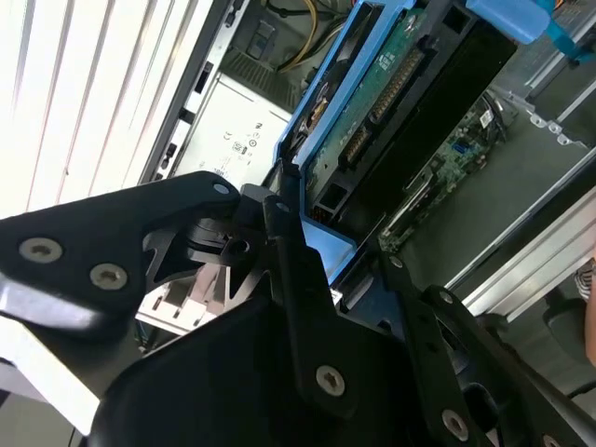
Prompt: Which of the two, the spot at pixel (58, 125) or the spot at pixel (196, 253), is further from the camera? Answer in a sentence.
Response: My answer is the spot at pixel (58, 125).

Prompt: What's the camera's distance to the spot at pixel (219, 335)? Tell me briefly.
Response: Approximately 7.0 centimeters.

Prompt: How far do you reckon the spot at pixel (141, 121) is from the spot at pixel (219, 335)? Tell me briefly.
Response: Straight line: 48.3 centimeters.

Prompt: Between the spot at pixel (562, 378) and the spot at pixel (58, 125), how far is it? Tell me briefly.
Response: About 270.5 centimeters, straight-line.

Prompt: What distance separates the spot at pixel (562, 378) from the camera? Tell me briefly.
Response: Around 213.6 centimeters.

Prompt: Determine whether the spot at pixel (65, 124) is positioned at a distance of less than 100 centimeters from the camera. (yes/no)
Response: yes

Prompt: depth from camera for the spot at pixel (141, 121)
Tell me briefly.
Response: 48.6 centimeters or so.

